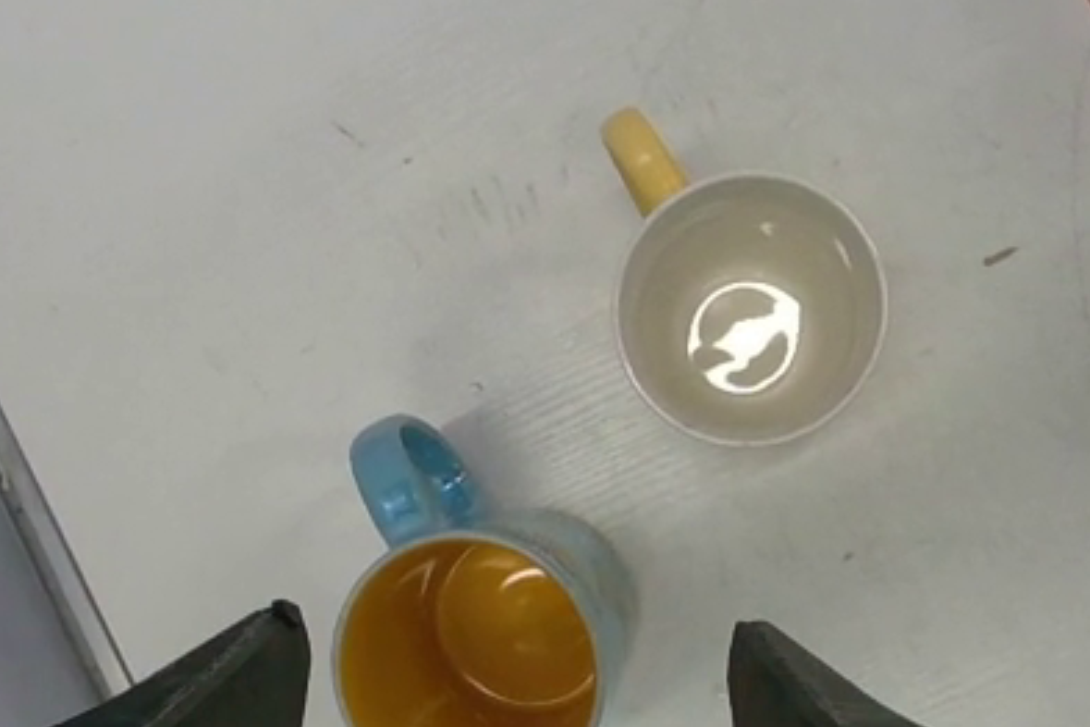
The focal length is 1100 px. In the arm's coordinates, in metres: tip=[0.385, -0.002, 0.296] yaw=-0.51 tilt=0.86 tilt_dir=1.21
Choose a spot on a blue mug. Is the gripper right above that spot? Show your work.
Blue mug: pixel (470, 667)
Spot straight below the gripper: (665, 538)
Gap right in the picture ≈ -0.077 m
Gap up in the picture ≈ -0.052 m
Picture right, in the arm's axes = (cos(yaw), sin(yaw)) = (cos(-0.51), sin(-0.51)) = (0.873, -0.488)
Picture up, in the arm's axes = (-sin(yaw), cos(yaw)) = (0.488, 0.873)
Move = gap right × picture right + gap up × picture up = -0.077 × (0.873, -0.488) + (-0.052) × (0.488, 0.873) = (-0.093, -0.008) m
New position = tip + move = (0.385, -0.002) + (-0.093, -0.008) = (0.292, -0.010) m
Distance to move = √((-0.093)² + (-0.008)²) = 0.093 m
Lined up (within 0.02 m)? 0.093 ≥ 0.02, so no
